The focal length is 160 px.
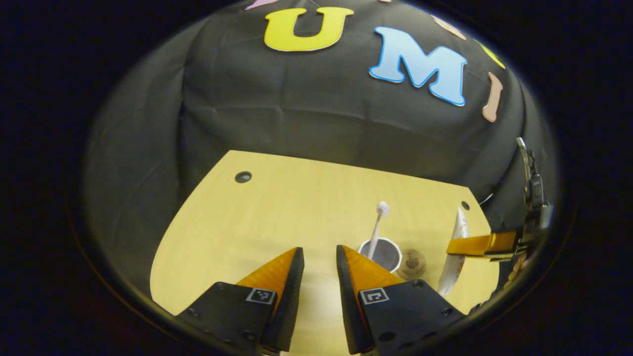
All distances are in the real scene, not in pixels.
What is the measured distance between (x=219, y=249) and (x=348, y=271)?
0.306 m

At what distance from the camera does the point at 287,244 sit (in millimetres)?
305

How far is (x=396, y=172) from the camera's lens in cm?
61.3

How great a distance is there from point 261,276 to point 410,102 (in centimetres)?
65.0

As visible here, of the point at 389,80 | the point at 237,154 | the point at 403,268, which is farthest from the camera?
the point at 237,154

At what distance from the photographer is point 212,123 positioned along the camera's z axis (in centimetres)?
60.4

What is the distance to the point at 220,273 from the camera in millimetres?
221

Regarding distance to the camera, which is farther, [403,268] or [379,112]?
[379,112]

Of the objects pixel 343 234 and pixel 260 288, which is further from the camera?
pixel 343 234

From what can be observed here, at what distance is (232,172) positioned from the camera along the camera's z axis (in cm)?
48.0

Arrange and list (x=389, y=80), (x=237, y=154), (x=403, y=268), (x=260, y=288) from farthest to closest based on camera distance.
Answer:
(x=237, y=154) > (x=389, y=80) > (x=403, y=268) > (x=260, y=288)

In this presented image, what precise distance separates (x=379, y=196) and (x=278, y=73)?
59.8 centimetres

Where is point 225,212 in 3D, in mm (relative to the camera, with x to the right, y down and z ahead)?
(-235, 98, 349)

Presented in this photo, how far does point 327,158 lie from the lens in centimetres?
63.5

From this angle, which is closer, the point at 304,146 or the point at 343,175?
the point at 343,175

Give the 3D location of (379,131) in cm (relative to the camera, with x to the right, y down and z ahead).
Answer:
(23.4, -20.2, 52.8)

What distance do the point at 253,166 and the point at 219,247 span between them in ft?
1.078

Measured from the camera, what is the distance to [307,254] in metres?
0.289

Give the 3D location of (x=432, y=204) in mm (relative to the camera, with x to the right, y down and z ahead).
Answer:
(396, 99, 426)

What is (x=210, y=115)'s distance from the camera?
0.574 m

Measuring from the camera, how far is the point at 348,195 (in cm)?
44.1

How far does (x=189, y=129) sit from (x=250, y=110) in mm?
464

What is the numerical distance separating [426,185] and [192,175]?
133.9cm
